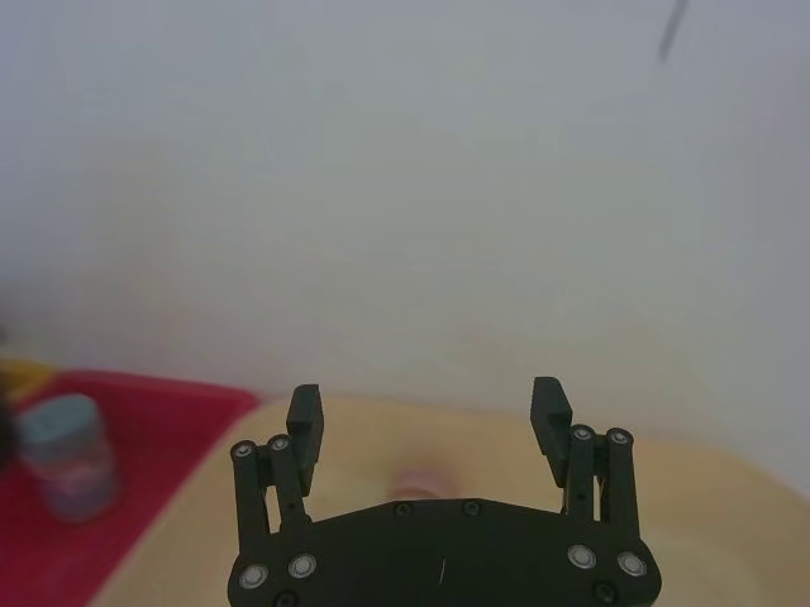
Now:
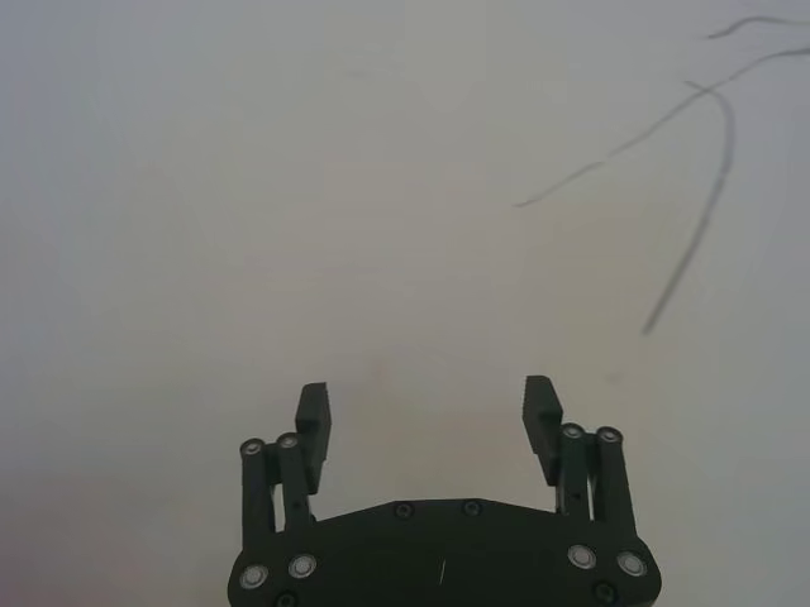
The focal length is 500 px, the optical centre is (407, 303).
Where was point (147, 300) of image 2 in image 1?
[247, 137]
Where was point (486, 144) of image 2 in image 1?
out of view
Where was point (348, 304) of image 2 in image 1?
[397, 99]
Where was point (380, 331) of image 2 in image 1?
[427, 117]
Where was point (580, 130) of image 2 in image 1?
out of view
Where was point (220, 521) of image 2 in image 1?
[341, 303]
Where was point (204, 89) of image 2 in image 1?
out of view
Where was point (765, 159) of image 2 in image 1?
out of view
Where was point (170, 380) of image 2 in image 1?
[279, 198]
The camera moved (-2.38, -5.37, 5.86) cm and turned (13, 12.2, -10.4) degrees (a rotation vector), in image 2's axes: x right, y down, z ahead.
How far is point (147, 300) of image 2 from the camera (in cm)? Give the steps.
Match in image 1: (247, 137)
Lens distortion: small
With the camera's turn undone = (247, 137) rotated by (-13, -12.2, 10.4) degrees = (157, 211)
Parallax in y = 211 - 300 = -89 px
Pixels from centre = 211 - 303 = -92 px
Depth = (focal length × move down - pixels from centre × move ahead) / parallax = (500 × (-5.37) - (-92) × 5.86) / (-89) = (-2685 - (-539.12)) / (-89) = -2145.88 / (-89) = 24.1 cm
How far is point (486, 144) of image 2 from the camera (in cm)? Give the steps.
Match in image 1: out of view, so can't triangulate
Depth by eye ≈ 21.3 cm
